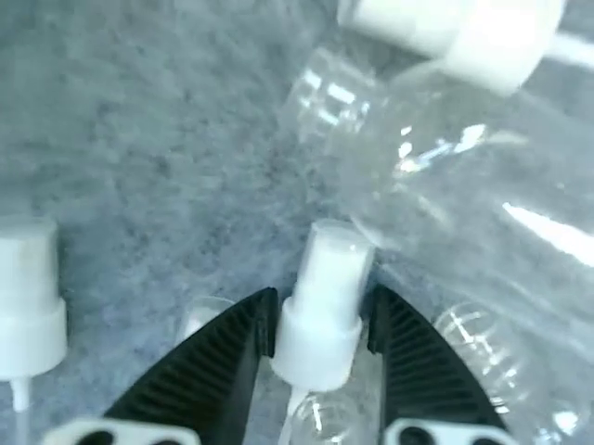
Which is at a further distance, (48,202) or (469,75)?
(48,202)

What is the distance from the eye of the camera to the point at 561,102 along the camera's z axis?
0.10 meters

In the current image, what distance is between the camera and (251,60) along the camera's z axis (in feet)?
0.34

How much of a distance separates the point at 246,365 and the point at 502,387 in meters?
0.08

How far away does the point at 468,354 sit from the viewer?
0.12 m

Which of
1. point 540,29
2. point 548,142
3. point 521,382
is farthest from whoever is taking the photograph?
point 521,382

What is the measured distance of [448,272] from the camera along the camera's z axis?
0.375ft

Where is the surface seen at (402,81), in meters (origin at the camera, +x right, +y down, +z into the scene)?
(0.023, -0.034, 0.100)

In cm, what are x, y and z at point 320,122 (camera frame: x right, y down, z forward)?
(0.3, -2.5, 10.6)

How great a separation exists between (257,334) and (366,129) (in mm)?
59

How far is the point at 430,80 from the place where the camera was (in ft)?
0.33

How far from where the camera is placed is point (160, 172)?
0.371 ft

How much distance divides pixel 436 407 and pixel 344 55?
0.263 ft

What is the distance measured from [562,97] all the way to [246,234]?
0.09m

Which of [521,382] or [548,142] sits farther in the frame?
[521,382]

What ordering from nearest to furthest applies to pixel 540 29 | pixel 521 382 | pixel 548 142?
pixel 540 29 < pixel 548 142 < pixel 521 382

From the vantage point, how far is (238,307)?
10.9 cm

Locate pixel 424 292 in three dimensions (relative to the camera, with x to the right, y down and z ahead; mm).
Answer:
(33, 19, 117)

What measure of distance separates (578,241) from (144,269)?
11.9cm

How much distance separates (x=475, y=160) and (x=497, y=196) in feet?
0.04

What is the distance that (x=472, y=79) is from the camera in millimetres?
88

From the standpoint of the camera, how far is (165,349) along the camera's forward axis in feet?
0.43

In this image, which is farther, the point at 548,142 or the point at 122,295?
the point at 122,295
